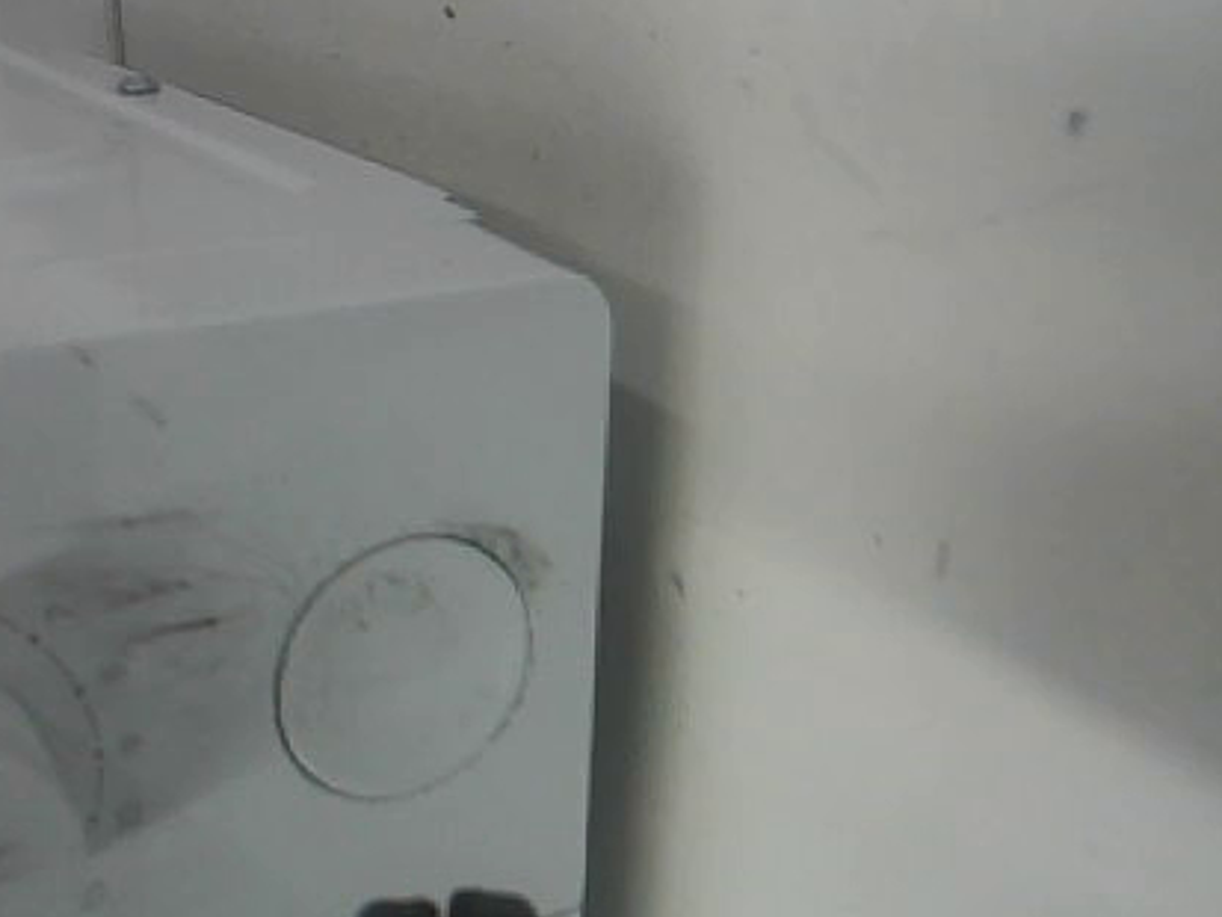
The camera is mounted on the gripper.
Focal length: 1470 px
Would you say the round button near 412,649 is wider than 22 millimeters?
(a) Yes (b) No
a
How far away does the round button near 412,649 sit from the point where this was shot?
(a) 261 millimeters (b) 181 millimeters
b
